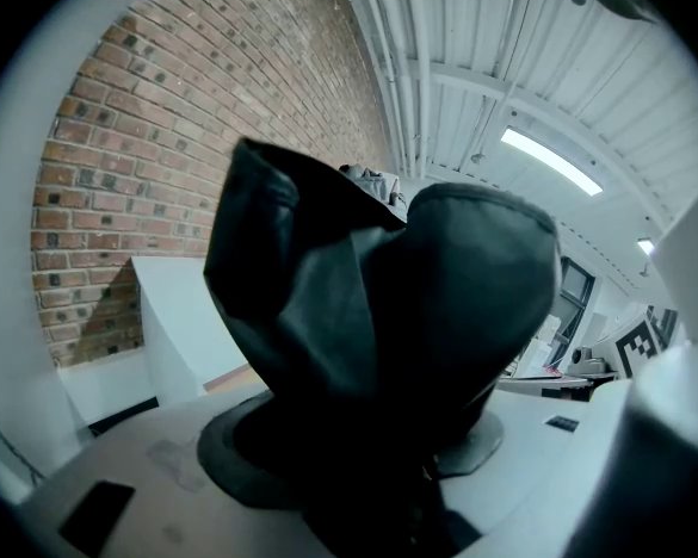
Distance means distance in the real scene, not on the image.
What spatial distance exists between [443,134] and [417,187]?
3.171ft

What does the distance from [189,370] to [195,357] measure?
27mm

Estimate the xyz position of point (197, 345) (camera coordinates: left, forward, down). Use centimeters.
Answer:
(26.0, 24.2, 11.2)

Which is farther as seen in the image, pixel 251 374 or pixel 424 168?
pixel 424 168

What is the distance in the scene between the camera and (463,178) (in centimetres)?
240.5

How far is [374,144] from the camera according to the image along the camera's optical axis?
5.175 ft

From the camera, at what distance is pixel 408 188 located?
2.72m

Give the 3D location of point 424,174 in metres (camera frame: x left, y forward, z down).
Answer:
(-1.142, 2.424, -1.601)

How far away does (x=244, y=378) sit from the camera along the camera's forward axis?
1.440 feet

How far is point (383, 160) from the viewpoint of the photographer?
6.454ft

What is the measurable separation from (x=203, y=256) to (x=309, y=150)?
0.81 metres

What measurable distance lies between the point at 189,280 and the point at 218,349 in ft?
1.04

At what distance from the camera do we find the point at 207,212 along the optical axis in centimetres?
57.9

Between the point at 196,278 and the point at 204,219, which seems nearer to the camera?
the point at 196,278

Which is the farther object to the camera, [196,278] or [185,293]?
[196,278]

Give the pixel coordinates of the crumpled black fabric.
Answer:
[371, 340]

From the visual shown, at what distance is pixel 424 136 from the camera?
1.59m

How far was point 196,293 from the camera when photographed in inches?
15.14
